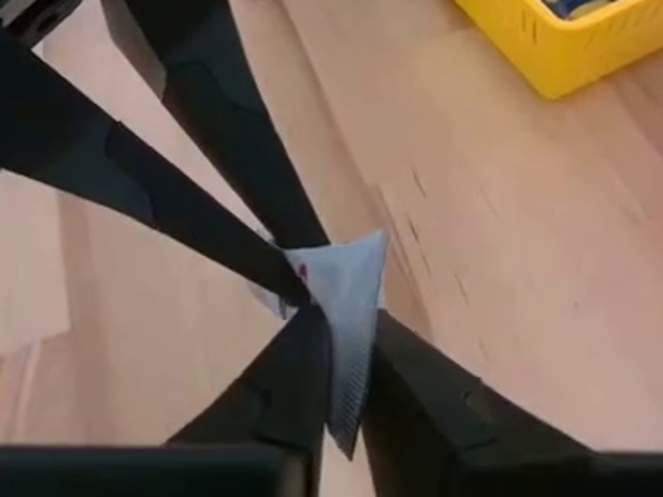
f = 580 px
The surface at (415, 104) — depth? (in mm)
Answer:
264 mm
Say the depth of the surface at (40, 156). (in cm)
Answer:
9.1 cm
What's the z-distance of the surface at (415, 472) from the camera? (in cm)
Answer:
7.3 cm
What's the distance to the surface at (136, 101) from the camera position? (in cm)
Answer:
29.3 cm
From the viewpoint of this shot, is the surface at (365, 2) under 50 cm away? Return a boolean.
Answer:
true
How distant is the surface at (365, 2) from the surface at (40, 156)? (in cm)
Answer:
24.3 cm
